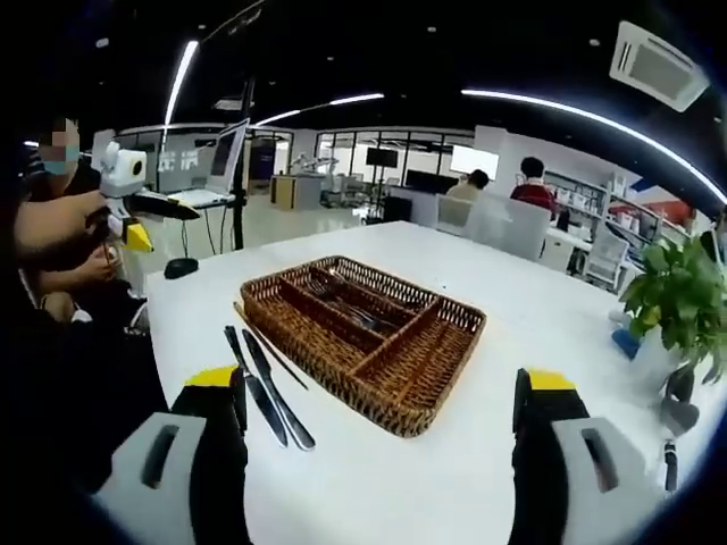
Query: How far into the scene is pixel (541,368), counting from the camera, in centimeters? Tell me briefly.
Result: 31.4 centimetres.
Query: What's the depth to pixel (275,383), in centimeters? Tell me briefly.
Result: 25.4 centimetres.
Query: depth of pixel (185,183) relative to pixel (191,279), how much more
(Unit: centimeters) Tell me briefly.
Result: Close to 396.4 centimetres.
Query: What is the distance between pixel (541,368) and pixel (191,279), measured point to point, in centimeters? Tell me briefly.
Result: Somewhere around 73.7 centimetres.
